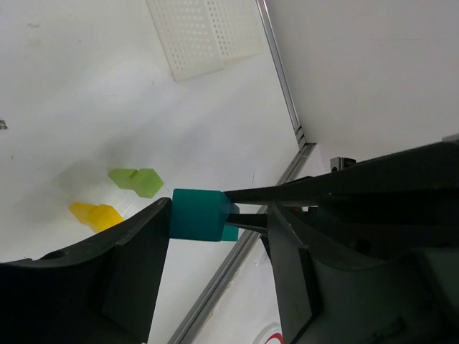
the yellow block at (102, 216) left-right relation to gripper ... Left
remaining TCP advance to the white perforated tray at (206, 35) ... 11 in
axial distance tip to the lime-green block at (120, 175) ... 5 in
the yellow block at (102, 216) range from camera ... 11 in
